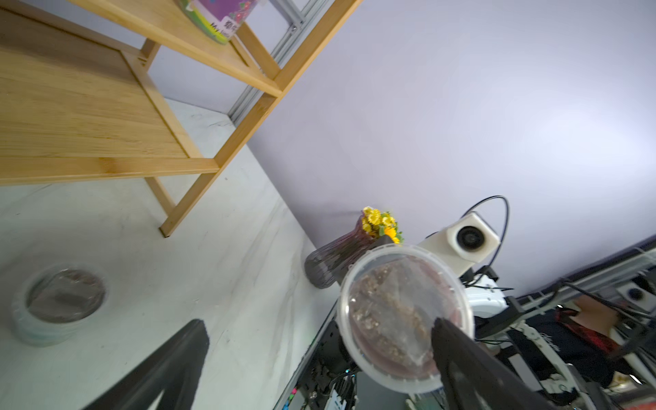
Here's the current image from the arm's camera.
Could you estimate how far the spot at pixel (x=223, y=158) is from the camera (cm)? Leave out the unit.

34

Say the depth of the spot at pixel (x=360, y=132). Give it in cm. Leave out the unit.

72

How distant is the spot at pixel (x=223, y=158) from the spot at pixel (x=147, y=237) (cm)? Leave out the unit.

20

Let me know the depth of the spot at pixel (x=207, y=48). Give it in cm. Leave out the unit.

20

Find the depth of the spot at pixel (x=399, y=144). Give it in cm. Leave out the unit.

69

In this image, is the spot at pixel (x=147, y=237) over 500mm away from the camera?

No

